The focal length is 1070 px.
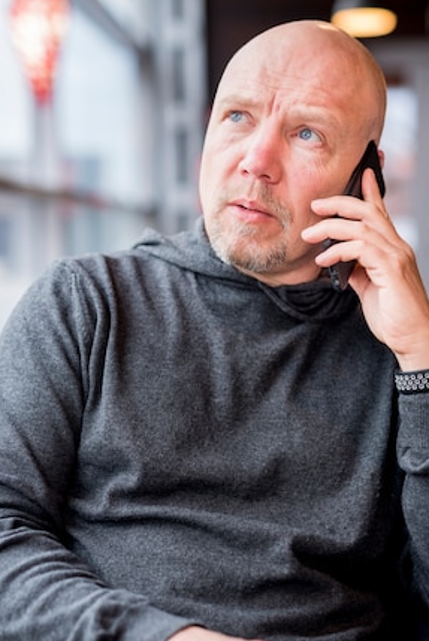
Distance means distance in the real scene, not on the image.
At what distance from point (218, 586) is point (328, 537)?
17cm

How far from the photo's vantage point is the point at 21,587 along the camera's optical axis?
1204mm

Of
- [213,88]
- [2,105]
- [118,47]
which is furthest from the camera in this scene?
[213,88]

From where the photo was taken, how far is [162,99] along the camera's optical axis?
7.26 m

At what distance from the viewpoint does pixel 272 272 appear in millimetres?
1613

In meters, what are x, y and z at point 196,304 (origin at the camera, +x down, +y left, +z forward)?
(-0.02, 0.03, 1.58)

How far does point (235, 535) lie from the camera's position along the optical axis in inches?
55.6

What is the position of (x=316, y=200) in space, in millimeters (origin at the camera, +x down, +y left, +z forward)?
(-173, -147, 1558)

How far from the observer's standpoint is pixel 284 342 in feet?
5.19

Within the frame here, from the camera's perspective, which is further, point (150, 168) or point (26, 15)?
point (150, 168)

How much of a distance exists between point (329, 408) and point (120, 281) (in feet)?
1.18

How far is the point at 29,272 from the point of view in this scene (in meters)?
4.44

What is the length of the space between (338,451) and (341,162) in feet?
1.43

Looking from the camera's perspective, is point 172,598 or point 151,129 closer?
point 172,598

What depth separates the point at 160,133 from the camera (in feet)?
23.9

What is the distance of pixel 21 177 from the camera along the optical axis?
4177 millimetres

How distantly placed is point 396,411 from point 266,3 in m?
6.88

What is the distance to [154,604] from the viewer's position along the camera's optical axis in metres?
1.36

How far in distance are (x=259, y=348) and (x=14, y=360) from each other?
358mm

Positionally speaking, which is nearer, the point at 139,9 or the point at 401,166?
the point at 139,9

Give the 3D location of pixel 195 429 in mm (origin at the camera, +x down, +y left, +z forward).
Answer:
(150, 27, 1468)

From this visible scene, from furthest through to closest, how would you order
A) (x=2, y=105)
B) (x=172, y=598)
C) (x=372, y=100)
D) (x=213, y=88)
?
(x=213, y=88)
(x=2, y=105)
(x=372, y=100)
(x=172, y=598)

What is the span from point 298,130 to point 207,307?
294mm
